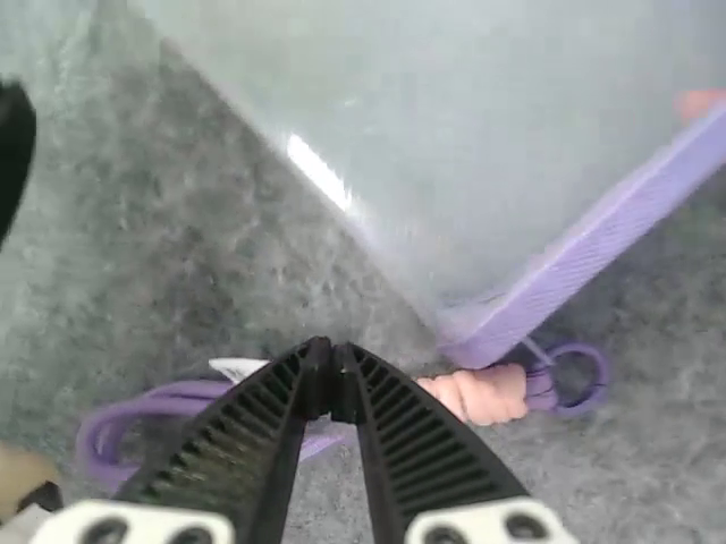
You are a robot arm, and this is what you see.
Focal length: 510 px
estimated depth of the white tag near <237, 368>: 0.162 m.
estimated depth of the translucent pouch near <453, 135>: 0.146 m.
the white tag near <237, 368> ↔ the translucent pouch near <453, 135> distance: 0.097 m.
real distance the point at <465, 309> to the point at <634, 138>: 0.065 m.
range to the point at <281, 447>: 0.095 m.
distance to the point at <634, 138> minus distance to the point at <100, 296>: -0.027 m.
